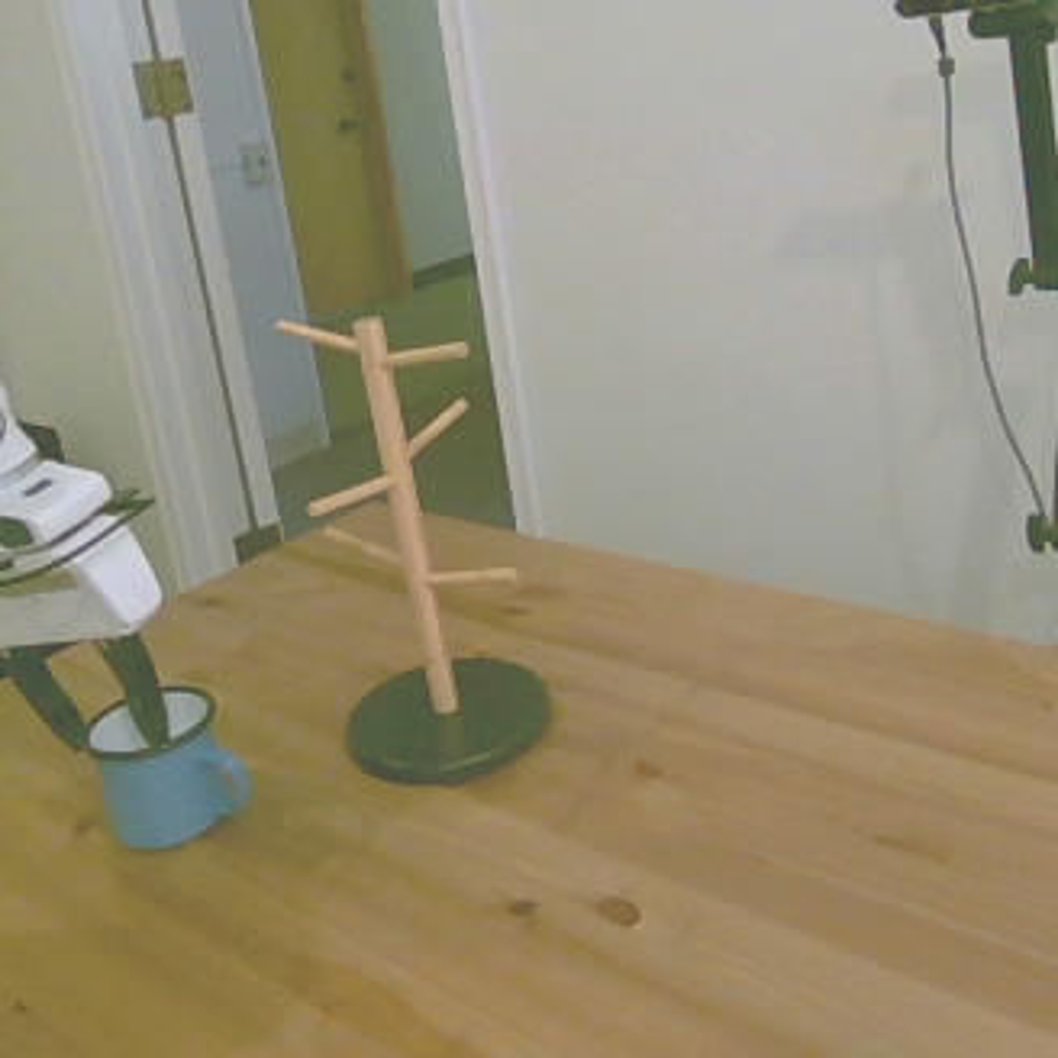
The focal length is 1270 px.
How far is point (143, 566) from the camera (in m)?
0.844
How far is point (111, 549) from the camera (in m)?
0.829
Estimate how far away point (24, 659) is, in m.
0.911
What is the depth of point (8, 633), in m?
0.890
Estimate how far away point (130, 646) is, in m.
0.870
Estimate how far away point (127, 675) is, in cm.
86.7
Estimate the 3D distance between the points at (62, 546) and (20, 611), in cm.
9.5
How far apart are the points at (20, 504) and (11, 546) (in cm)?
2.7
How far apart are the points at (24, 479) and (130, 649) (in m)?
0.137
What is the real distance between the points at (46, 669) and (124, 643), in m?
0.104
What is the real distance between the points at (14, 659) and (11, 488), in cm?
15.6
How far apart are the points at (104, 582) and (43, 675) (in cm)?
15.8
